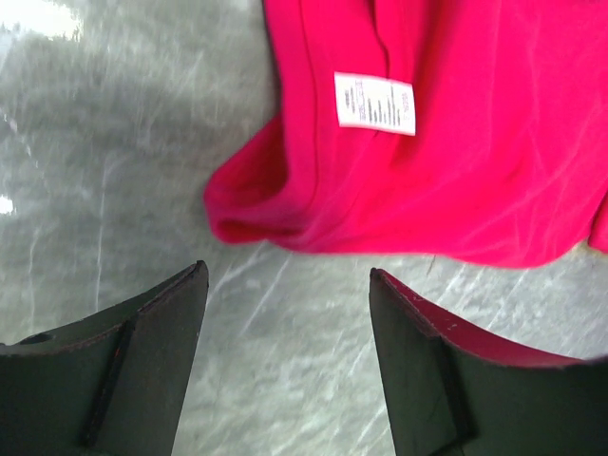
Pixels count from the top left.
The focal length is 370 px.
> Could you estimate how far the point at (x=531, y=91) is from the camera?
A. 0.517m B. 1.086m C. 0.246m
C
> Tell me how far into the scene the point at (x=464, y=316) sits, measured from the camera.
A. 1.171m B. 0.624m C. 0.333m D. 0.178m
C
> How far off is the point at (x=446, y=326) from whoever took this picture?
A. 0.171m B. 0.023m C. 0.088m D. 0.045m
C
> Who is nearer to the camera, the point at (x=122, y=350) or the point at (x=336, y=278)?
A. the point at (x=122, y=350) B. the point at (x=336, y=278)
A
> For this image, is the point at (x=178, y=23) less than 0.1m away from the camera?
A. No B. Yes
A
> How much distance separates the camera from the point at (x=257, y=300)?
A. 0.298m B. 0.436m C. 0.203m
C
